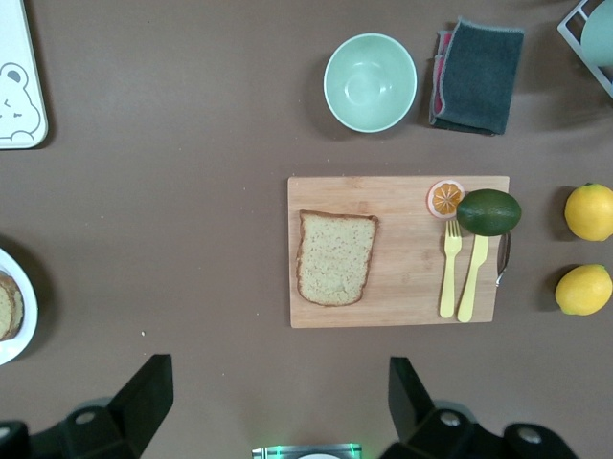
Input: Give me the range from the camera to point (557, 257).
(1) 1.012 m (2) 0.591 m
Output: (2)
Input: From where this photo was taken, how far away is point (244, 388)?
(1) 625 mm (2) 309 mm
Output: (1)
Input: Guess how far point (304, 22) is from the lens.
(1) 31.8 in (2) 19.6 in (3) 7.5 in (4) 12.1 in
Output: (2)
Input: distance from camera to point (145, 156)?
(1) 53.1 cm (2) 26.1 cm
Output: (1)
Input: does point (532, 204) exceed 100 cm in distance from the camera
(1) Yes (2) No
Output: (2)
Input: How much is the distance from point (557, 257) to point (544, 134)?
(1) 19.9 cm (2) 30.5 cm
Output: (1)
